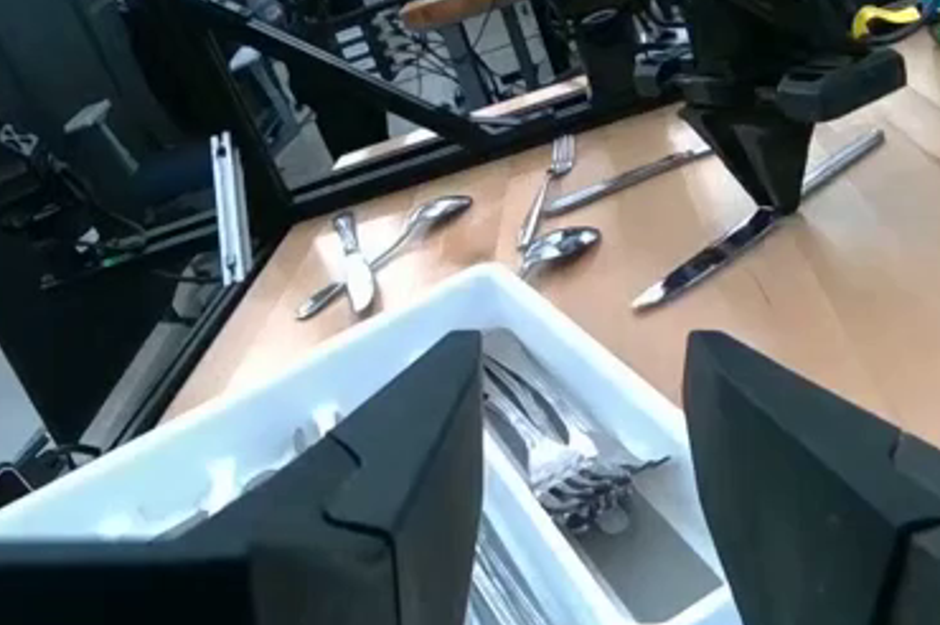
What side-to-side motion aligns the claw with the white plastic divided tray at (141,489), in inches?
Roughly 8.0 in left.

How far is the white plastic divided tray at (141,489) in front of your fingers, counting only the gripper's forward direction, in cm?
25.6 cm along the approach axis.

